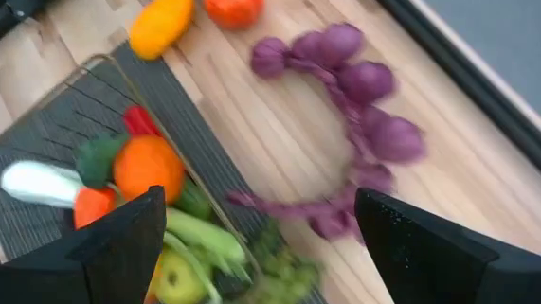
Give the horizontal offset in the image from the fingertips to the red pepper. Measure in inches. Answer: It comes to 5.1 inches left.
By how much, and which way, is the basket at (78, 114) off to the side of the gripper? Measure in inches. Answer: Best guess: 9.6 inches left.
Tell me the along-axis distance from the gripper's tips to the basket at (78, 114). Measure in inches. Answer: About 13.8 inches.
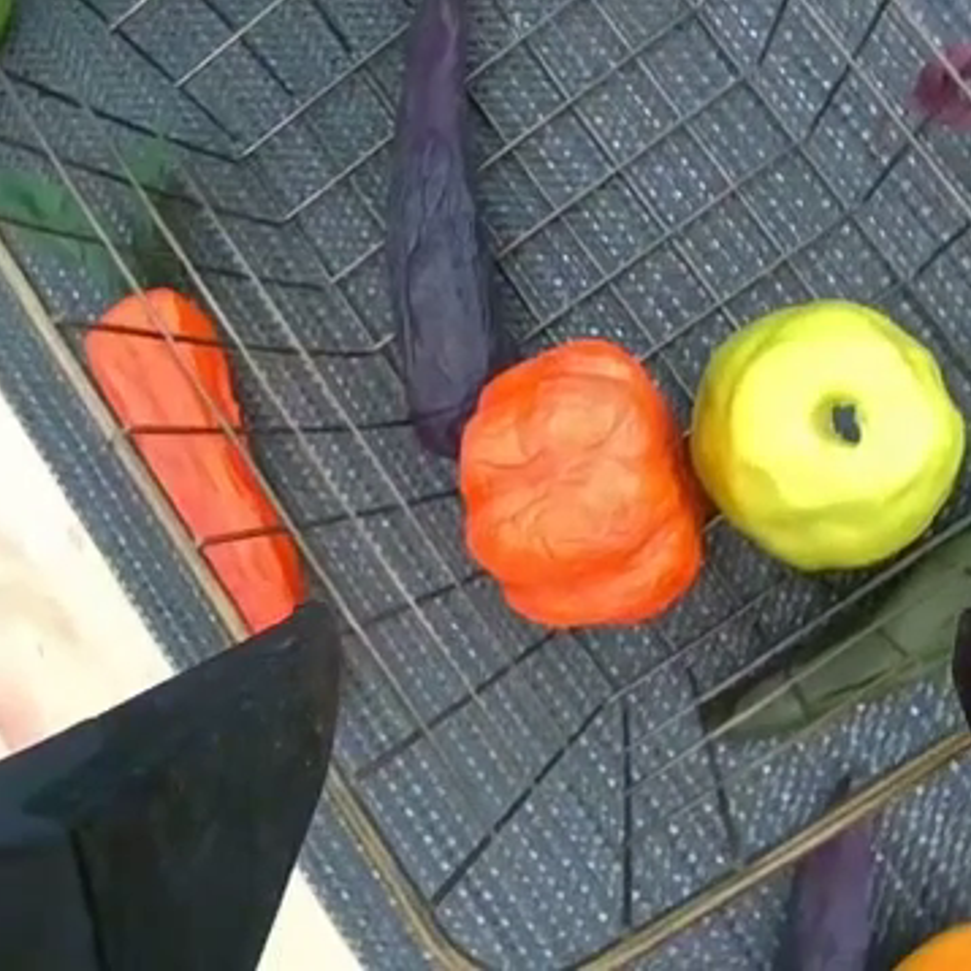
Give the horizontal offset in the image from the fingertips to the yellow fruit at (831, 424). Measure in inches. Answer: It comes to 2.1 inches right.
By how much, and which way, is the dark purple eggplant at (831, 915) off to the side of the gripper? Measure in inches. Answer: Best guess: 2.6 inches right.
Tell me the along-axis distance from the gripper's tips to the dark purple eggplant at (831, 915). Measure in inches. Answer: About 4.0 inches.
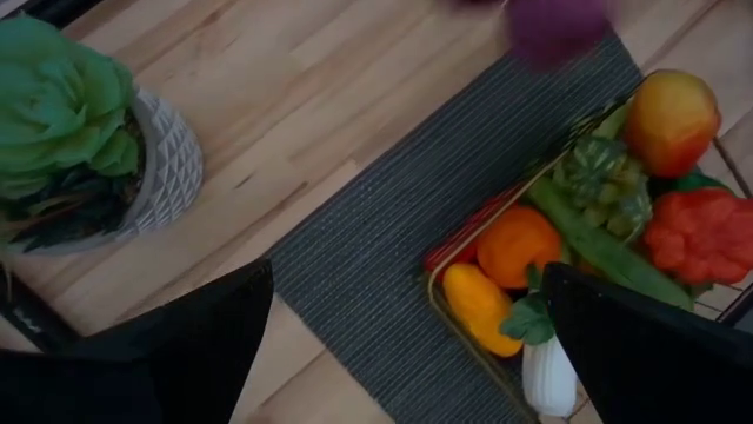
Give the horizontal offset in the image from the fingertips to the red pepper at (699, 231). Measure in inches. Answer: It comes to 9.1 inches right.
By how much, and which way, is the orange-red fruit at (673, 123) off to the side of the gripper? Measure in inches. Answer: Best guess: 7.9 inches right.
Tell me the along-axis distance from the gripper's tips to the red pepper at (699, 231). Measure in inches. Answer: About 6.6 inches.
